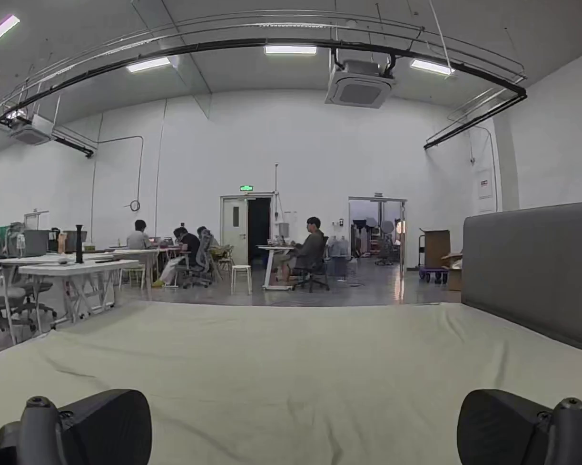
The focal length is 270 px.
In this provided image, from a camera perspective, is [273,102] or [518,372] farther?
[273,102]

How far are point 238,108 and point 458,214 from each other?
7.234 metres

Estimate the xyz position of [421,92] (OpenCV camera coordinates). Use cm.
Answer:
(380.3, -424.7, 682.1)

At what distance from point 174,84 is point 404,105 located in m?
6.786

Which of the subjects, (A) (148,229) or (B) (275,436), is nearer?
(B) (275,436)

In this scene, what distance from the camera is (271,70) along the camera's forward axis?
6399mm

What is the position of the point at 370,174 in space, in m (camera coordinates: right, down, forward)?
(2.220, -1.649, 7.300)

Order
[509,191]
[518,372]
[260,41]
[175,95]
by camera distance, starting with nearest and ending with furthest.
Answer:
[518,372]
[260,41]
[509,191]
[175,95]

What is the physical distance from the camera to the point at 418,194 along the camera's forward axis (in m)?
7.255

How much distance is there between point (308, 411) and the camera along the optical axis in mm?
468

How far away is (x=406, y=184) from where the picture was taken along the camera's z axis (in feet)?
23.864

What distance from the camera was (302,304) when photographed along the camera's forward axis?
3.615 metres

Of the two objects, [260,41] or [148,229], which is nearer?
[260,41]

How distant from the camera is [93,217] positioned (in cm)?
716.6

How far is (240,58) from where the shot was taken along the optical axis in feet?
19.153

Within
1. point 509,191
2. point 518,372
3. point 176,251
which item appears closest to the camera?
point 518,372

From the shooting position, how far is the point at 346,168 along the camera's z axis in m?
7.310

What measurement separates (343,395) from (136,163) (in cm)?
863.7

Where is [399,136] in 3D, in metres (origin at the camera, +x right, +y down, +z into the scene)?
(3.156, -2.905, 7.317)

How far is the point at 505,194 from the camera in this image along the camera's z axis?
19.571 ft

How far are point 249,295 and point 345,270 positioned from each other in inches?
110.47

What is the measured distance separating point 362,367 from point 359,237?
22.874ft

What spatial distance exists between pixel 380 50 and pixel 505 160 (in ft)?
17.952
